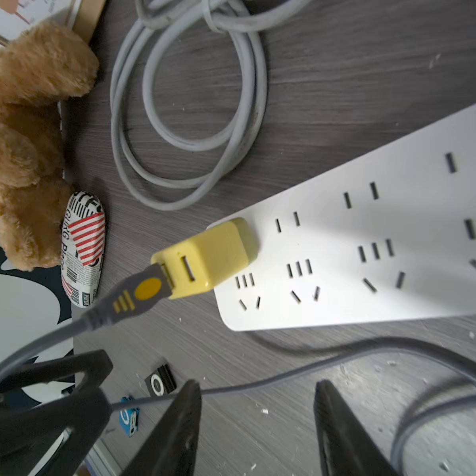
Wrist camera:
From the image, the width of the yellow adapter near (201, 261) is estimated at 2.6 centimetres.
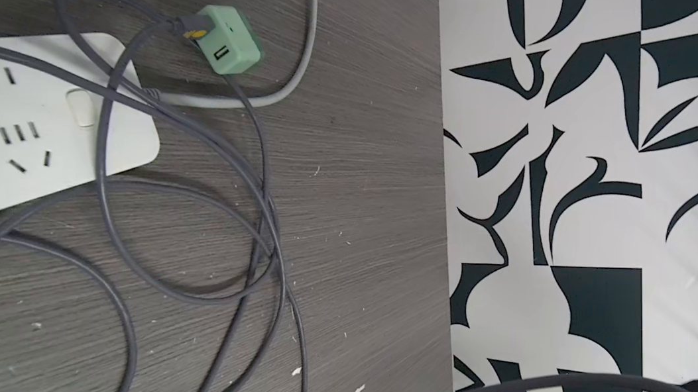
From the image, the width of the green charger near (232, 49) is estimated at 4.2 centimetres.
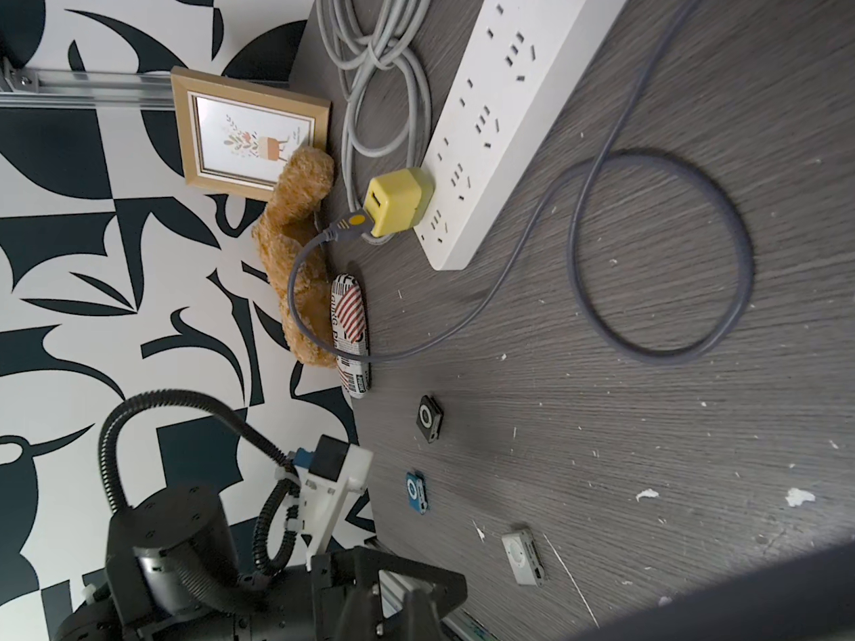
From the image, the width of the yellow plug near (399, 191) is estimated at 5.3 centimetres.
